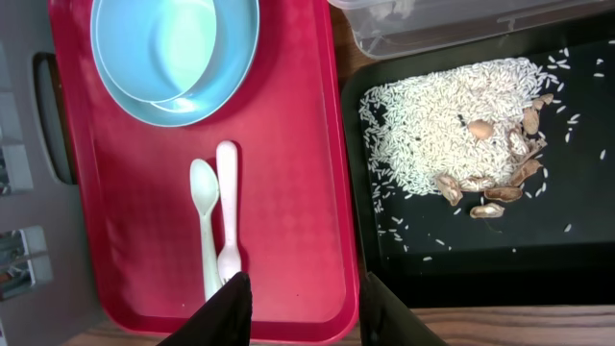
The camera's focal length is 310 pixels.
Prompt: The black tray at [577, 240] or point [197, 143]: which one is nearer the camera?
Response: The black tray at [577, 240]

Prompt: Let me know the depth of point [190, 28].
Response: Roughly 302 millimetres

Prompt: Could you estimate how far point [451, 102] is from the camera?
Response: Roughly 246 millimetres

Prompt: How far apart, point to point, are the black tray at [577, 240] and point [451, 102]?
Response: Roughly 142 millimetres

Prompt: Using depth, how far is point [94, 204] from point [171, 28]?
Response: Roughly 215 millimetres

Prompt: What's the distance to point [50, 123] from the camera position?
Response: Roughly 336 millimetres

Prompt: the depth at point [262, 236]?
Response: Roughly 307 millimetres

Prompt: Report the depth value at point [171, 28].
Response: Roughly 308 millimetres

